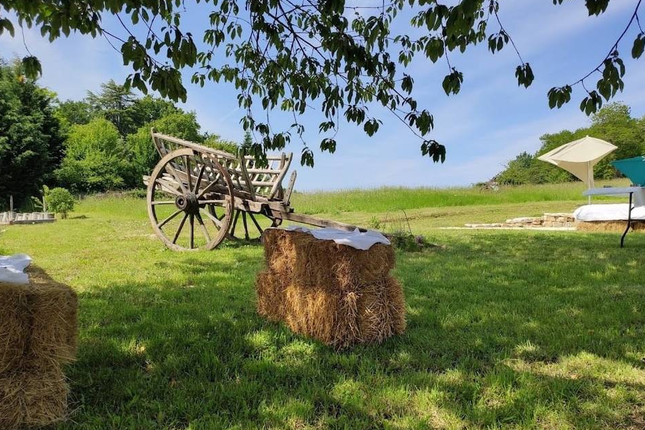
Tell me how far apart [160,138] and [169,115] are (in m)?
39.4

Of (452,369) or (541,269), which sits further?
(541,269)

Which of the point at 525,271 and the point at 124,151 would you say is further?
the point at 124,151

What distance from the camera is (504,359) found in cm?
257

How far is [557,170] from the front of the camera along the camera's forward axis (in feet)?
150

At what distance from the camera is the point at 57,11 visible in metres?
2.64

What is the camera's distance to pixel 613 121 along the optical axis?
138ft

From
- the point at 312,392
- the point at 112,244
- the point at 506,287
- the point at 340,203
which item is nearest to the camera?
the point at 312,392

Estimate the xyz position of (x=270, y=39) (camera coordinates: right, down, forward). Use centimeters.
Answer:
(-46, -156, 352)

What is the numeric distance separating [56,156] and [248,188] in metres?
27.8

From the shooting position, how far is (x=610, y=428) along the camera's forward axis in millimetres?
1869

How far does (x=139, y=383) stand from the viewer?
7.41 ft

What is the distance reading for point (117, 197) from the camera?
26472 millimetres

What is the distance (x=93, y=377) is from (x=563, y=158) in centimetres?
1395

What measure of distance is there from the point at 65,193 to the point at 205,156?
14.5 meters

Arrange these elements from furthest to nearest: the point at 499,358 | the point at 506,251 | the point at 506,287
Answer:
the point at 506,251 > the point at 506,287 > the point at 499,358

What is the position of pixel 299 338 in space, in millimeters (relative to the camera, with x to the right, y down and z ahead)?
(-169, 925, 2968)

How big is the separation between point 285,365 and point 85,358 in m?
1.31

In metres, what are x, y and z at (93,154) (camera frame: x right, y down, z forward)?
(-19.72, -5.19, 33.91)

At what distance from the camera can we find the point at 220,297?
4019 millimetres

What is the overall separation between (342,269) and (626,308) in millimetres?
2701

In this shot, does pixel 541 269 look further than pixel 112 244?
No

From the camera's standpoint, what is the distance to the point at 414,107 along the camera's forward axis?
3.18 meters
